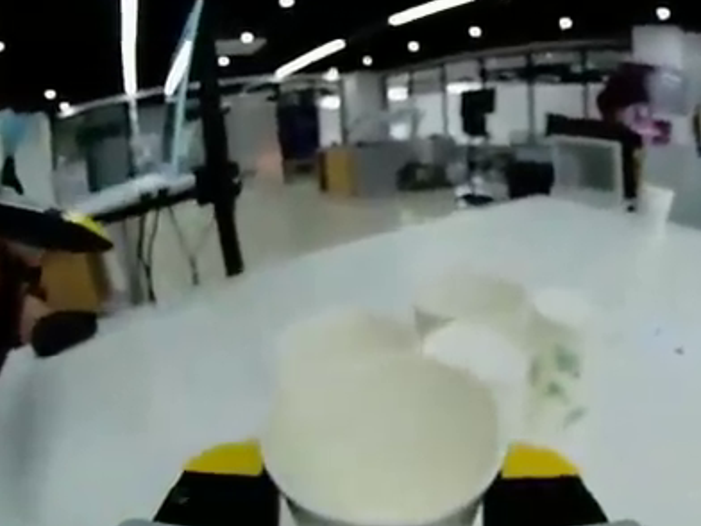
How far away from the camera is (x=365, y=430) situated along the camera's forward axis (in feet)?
0.299

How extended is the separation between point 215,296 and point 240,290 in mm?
35

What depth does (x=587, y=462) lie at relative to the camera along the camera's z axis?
6.67 inches

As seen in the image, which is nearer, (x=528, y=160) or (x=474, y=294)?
(x=474, y=294)

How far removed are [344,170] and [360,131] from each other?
84.6cm

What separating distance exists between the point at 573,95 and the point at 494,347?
5656 mm

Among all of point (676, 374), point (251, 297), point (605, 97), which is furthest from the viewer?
point (605, 97)

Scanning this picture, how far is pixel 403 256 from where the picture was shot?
1.823 feet

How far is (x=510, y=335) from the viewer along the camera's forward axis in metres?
0.177

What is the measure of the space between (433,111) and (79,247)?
18.728ft

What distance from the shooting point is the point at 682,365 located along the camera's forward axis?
0.222 metres

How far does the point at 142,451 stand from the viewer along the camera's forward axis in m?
0.213

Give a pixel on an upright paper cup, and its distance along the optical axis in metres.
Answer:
(381, 448), 0.085 metres

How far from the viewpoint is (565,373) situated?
17.5 centimetres

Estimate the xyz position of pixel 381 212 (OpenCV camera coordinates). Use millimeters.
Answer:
(359, -590, 4336)

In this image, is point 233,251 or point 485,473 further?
point 233,251

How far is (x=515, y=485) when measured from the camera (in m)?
0.075

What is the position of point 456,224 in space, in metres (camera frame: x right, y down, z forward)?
(0.205, -0.075, 0.710)
